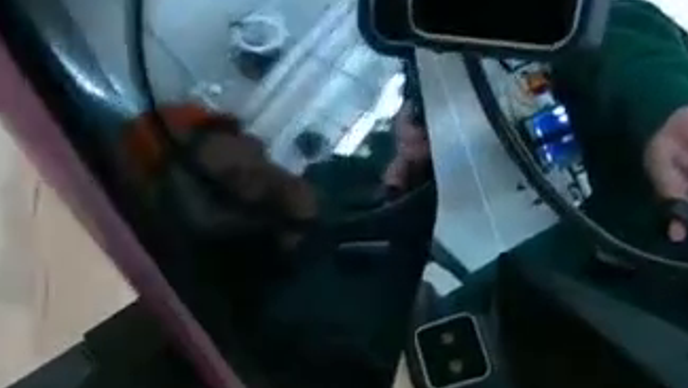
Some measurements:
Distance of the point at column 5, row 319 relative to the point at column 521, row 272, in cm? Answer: 17.6cm
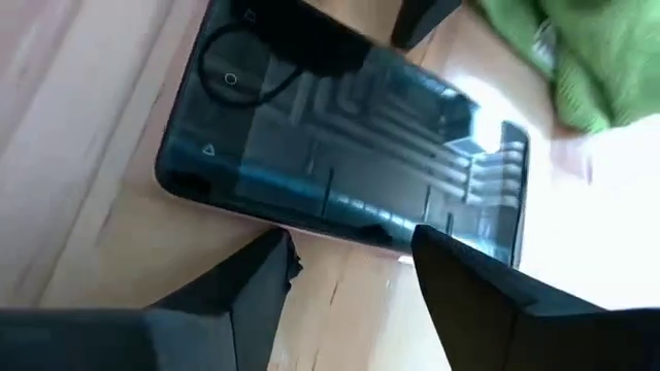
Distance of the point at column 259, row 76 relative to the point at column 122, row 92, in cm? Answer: 4.0cm
